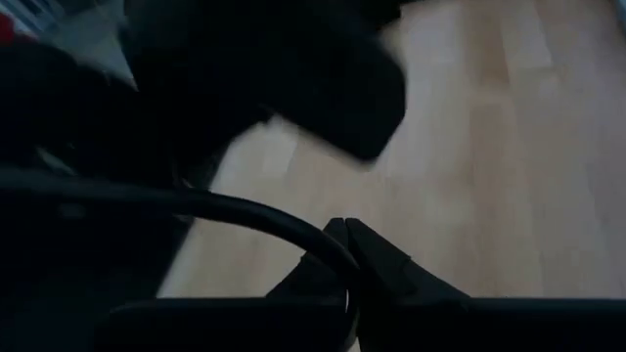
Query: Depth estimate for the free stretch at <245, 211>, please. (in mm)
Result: About 69 millimeters.
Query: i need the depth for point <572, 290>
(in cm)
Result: About 22.5 centimeters.
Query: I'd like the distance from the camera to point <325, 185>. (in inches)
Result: About 14.7 inches.
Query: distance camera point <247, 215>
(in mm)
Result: About 69 millimeters.
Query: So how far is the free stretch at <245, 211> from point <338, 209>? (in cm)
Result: About 28.1 centimeters.
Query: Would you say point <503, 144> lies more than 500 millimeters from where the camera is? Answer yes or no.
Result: No.
